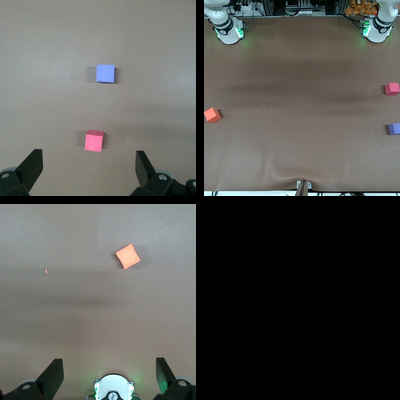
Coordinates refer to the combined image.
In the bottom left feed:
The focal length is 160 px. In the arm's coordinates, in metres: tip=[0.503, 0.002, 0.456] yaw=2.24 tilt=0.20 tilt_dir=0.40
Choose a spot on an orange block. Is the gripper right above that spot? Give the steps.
Orange block: at (127, 256)
Going straight down, the gripper lands at: (122, 281)
Error right in the image ≈ 0.021 m
Error up in the image ≈ 0.092 m
Image right, in the arm's axes = (cos(yaw), sin(yaw)) = (cos(2.24), sin(2.24)) = (-0.620, 0.784)
Image up, in the arm's axes = (-sin(yaw), cos(yaw)) = (-0.784, -0.620)
Move = error right × image right + error up × image up = 0.021 × (-0.620, 0.784) + 0.092 × (-0.784, -0.620) = (-0.085, -0.041) m
Goal = tip + move = (0.503, 0.002) + (-0.085, -0.041) = (0.418, -0.039) m
Length of the move = √((-0.085)² + (-0.041)²) = 0.094 m
Lined up (within 0.02 m)? 0.094 ≥ 0.02, so no
